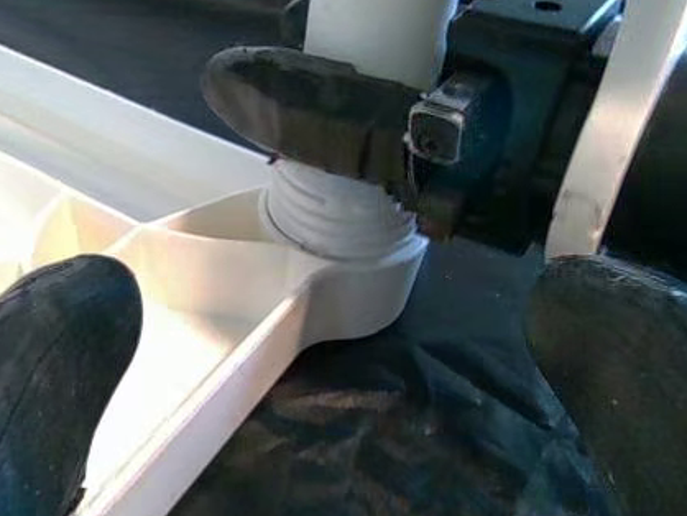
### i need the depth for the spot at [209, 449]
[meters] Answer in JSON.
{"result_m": 0.172}

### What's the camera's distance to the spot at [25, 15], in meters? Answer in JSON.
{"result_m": 0.393}

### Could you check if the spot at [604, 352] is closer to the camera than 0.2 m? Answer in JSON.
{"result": true}

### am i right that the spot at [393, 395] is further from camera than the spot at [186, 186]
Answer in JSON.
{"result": false}

